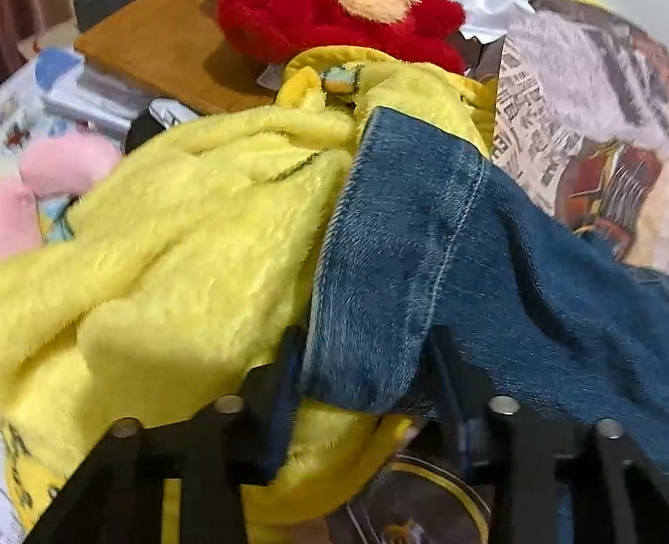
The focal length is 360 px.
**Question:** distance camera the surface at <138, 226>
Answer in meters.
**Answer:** 0.110 meters from the camera.

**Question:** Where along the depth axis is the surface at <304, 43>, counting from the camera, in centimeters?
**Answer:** Maybe 24.4 centimeters.

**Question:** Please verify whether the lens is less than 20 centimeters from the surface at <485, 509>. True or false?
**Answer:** true

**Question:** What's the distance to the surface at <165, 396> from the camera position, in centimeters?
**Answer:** Close to 10.0 centimeters.

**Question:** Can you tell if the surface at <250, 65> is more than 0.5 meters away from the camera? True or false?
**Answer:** false

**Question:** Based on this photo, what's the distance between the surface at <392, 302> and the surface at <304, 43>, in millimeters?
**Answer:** Straight line: 235 millimeters.

